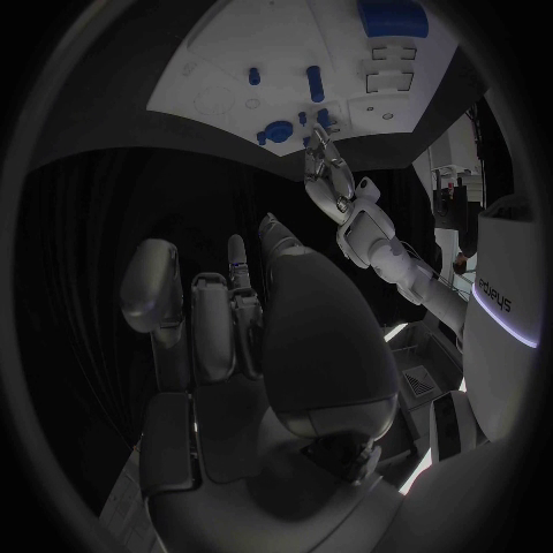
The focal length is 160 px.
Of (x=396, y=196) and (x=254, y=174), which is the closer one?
(x=254, y=174)

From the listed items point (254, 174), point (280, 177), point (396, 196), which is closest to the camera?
point (254, 174)

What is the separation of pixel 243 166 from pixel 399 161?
2.045 ft

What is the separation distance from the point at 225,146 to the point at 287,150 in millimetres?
186

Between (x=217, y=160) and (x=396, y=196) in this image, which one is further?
(x=396, y=196)

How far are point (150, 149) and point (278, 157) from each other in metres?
0.372

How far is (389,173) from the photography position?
1.024 m

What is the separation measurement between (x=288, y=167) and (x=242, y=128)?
0.367 meters

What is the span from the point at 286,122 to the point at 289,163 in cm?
28.6

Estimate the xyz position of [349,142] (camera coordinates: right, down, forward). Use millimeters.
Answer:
(222, -307, 350)

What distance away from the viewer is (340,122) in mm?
243

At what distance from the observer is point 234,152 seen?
364 mm

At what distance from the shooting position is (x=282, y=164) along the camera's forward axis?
0.531 m

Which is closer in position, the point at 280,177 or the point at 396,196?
the point at 280,177

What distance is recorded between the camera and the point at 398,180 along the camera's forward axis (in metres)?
1.024

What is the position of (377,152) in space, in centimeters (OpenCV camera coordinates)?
(36.1, -33.8, 39.6)

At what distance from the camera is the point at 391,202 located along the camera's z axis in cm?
106.8

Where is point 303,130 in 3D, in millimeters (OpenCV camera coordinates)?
(72, -268, 295)

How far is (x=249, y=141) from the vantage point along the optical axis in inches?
12.31

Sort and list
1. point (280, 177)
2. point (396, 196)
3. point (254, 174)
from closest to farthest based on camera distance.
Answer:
1. point (254, 174)
2. point (280, 177)
3. point (396, 196)

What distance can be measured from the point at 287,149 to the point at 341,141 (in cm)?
15.7

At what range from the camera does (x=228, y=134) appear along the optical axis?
0.266 m

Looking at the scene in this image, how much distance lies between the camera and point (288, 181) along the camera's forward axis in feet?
2.828
